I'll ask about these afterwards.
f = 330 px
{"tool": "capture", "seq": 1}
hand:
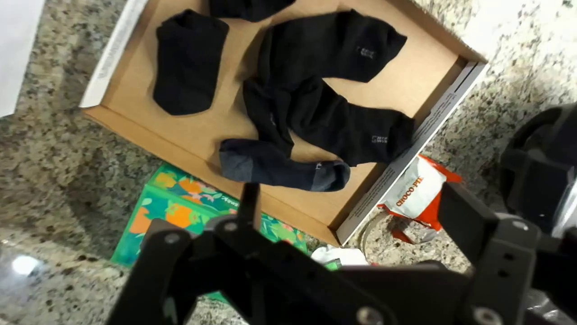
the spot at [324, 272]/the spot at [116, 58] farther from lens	the spot at [116, 58]
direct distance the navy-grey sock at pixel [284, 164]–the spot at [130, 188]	0.229 metres
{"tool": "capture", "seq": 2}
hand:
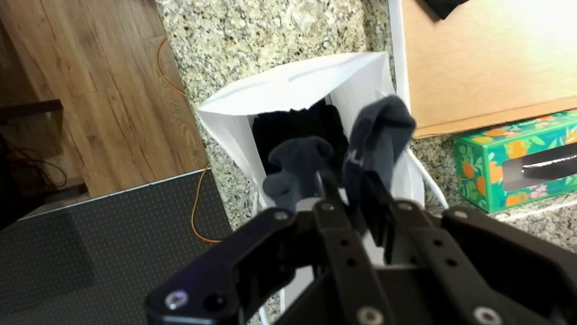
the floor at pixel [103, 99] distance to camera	1.298 metres
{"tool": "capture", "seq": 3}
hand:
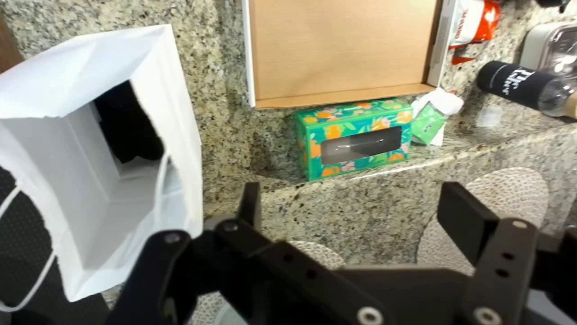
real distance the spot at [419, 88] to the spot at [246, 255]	0.716 metres
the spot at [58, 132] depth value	0.404 metres
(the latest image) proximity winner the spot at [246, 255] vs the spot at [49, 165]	the spot at [246, 255]
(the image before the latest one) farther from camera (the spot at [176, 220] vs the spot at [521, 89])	the spot at [176, 220]
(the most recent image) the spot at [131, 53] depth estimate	0.360 metres
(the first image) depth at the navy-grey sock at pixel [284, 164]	0.469 metres
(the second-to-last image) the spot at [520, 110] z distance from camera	0.588 metres
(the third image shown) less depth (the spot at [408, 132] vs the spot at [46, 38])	the spot at [46, 38]
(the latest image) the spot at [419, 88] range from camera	0.721 metres
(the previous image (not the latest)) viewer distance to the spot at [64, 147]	1.331 metres
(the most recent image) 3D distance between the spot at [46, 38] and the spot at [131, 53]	0.271 metres
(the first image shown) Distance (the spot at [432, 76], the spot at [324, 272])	0.439 metres
